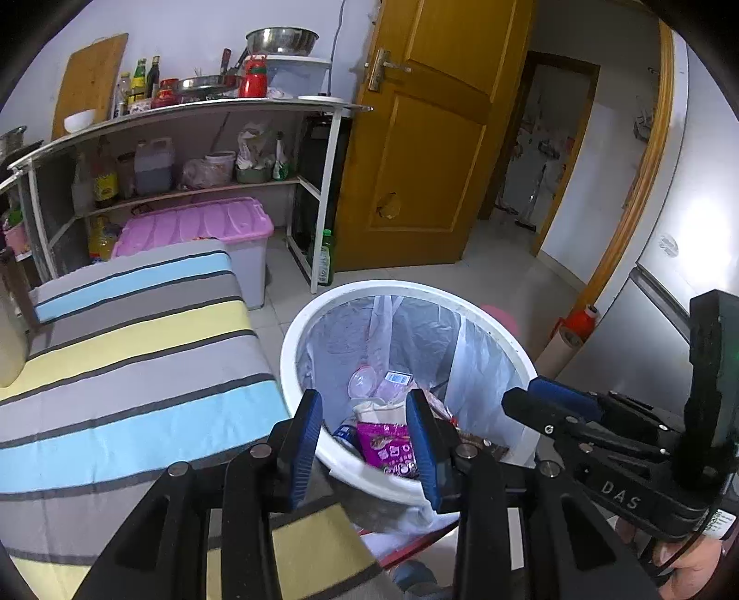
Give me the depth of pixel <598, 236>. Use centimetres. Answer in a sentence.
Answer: The camera is separated from pixel <598, 236> by 161.3 cm.
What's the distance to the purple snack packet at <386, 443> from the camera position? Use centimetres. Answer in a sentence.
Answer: The estimated depth of the purple snack packet at <386, 443> from the camera is 23.7 cm.
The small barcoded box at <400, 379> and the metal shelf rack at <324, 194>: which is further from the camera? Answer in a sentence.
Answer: Seen from the camera, of the small barcoded box at <400, 379> and the metal shelf rack at <324, 194> the further one is the metal shelf rack.
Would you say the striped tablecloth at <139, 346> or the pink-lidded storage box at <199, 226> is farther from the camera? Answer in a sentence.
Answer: Of the striped tablecloth at <139, 346> and the pink-lidded storage box at <199, 226>, the camera is farther from the pink-lidded storage box.
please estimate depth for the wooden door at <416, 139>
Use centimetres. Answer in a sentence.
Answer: The distance from the camera to the wooden door at <416, 139> is 97.1 cm.
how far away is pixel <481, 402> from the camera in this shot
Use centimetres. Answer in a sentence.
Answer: The image puts pixel <481, 402> at a depth of 29.6 cm.
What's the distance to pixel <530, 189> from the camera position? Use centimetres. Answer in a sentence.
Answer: From where the picture was taken, pixel <530, 189> is about 277.7 cm away.
